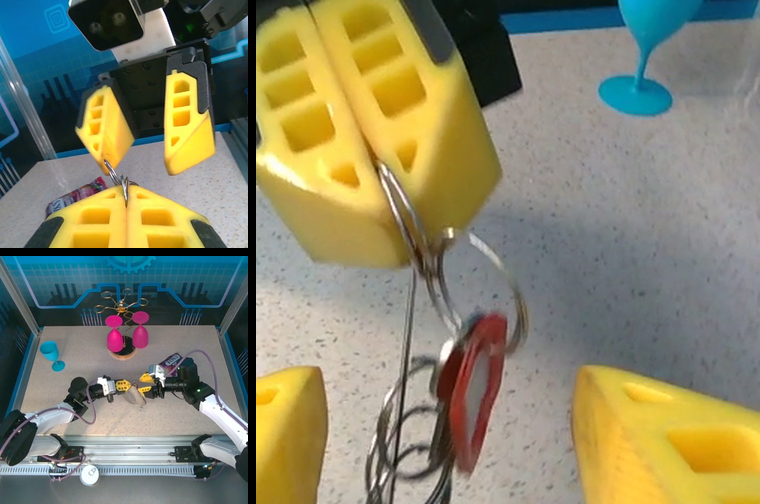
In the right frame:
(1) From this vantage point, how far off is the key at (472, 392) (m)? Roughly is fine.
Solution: 0.10 meters
